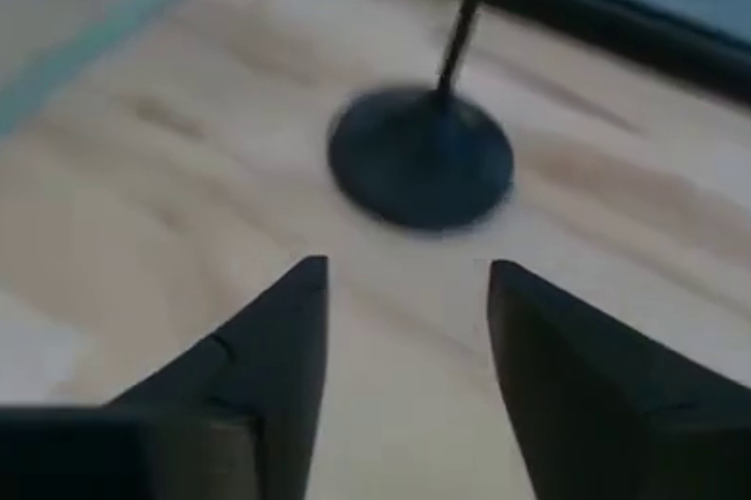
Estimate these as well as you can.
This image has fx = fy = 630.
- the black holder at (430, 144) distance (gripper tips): 11.5 cm
